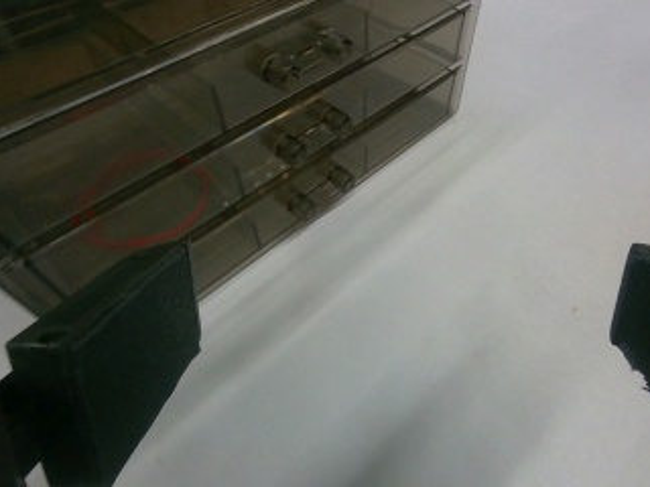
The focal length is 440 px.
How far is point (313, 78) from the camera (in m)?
0.163
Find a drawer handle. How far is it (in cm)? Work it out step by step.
Location: (283, 65)
Edges: (264, 80), (350, 38)
Span in pixels = sqrt((350 - 264)^2 + (80 - 38)^2) = 96 px
Physical span ≈ 3.6 cm
Depth = focal length * physical span / span in pixels = 440 * 3.6 / 96 = 16.5 cm
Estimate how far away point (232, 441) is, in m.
0.163
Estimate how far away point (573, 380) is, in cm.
17.9
